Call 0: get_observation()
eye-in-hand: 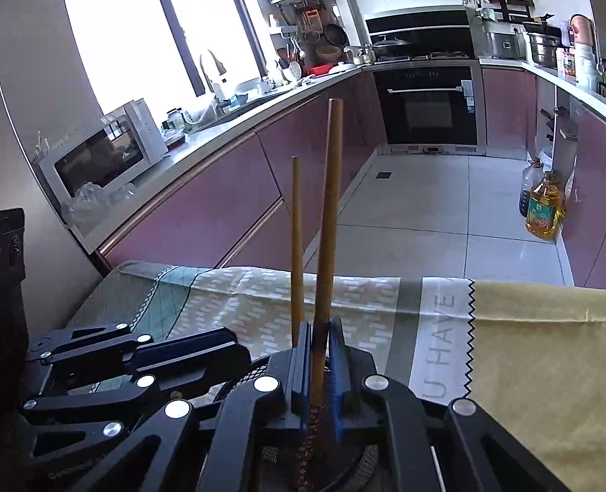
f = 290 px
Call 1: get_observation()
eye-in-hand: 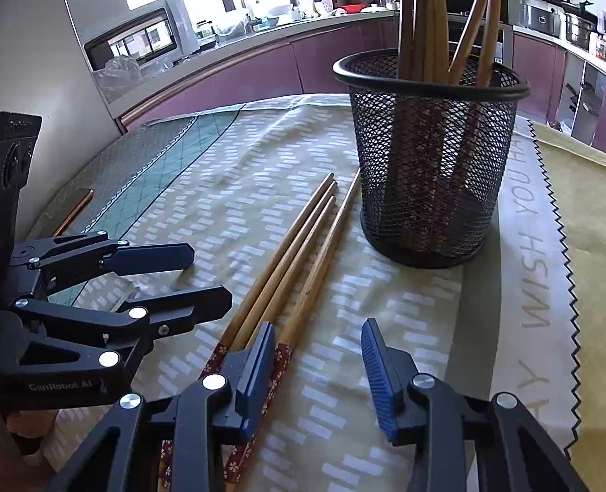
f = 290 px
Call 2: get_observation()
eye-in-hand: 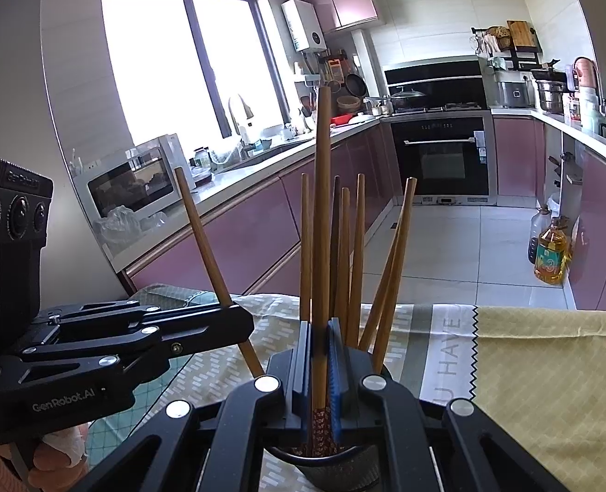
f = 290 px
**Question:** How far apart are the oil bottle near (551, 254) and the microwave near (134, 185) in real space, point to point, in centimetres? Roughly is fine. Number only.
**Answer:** 180

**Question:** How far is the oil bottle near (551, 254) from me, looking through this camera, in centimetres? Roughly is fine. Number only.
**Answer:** 101

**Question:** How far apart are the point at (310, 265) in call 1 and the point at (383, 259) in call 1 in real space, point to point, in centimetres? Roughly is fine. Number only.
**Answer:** 4

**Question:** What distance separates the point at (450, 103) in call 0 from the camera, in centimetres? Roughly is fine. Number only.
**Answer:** 170

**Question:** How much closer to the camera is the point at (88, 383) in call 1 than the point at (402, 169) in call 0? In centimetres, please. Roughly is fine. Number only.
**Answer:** 192

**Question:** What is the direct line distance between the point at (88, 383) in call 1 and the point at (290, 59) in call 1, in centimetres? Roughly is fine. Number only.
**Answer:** 116

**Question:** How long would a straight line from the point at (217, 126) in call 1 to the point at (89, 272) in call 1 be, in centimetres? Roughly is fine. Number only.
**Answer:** 26

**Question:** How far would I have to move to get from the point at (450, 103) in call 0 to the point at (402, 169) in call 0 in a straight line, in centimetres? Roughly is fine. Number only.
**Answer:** 66

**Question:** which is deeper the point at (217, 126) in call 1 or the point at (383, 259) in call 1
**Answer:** point at (217, 126) in call 1

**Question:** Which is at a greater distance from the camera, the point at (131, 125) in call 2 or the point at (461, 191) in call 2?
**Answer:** point at (461, 191) in call 2

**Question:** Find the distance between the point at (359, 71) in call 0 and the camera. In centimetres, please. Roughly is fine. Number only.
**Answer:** 182

